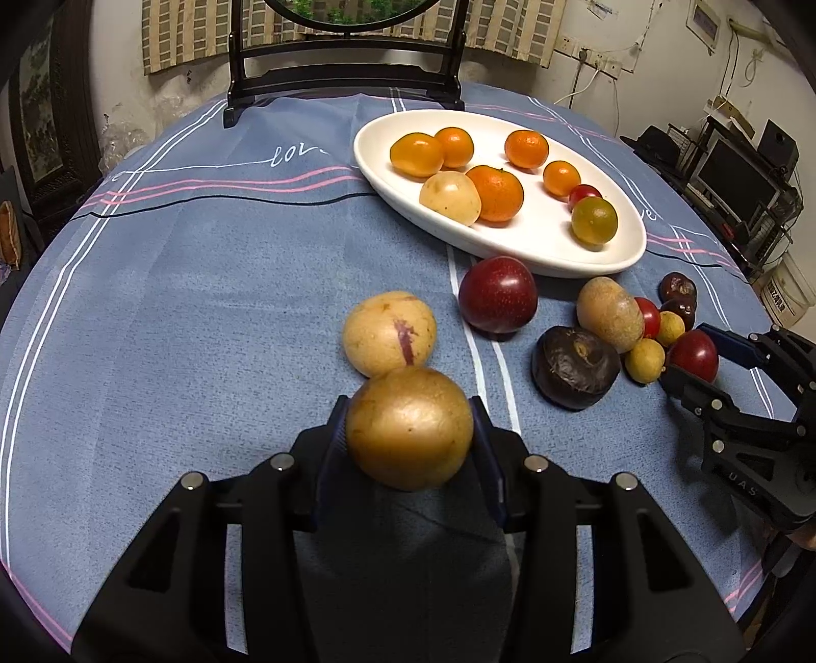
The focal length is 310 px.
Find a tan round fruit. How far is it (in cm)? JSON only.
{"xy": [409, 422], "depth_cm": 9.4}
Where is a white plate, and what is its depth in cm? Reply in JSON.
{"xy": [536, 235], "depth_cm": 20.8}
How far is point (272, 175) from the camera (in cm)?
22.5
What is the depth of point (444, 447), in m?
0.093
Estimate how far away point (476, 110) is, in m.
0.411
